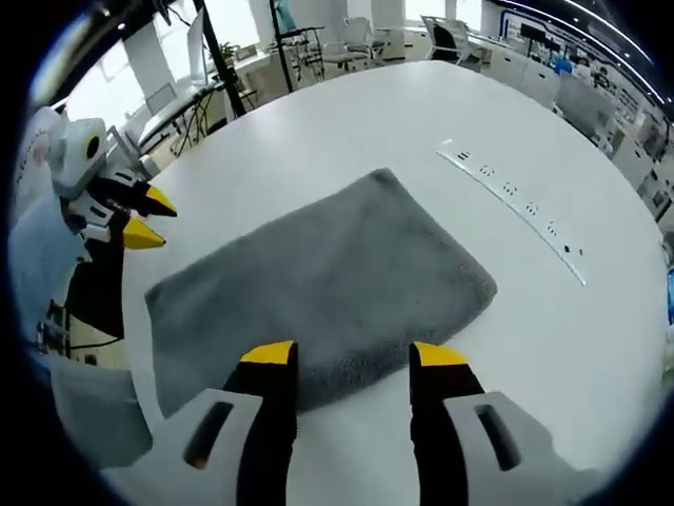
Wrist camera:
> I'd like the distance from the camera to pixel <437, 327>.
Around 6.1 inches
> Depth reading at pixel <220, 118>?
Around 63.6 inches
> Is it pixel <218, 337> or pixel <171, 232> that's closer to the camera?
Pixel <218, 337>
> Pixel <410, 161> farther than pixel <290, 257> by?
Around 2.6 inches
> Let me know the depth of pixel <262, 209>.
Around 10.5 inches
